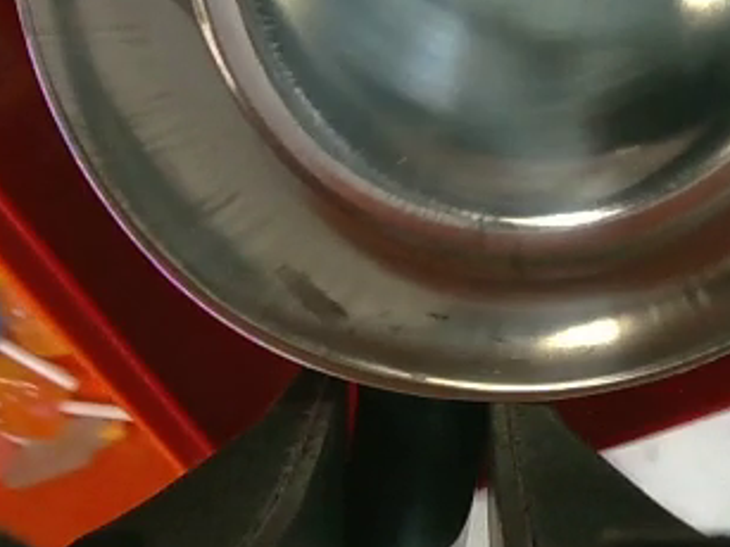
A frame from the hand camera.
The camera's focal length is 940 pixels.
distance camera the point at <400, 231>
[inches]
The camera is 4.1 inches from the point at <400, 231>.
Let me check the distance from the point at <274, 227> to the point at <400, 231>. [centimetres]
It comes to 1.4 centimetres.
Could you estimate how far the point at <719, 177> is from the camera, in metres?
0.096 metres, roughly.
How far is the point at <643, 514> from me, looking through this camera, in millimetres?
Maybe 82 millimetres.
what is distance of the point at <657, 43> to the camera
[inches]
The depth is 3.7 inches.
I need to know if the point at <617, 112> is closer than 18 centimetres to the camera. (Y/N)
Y
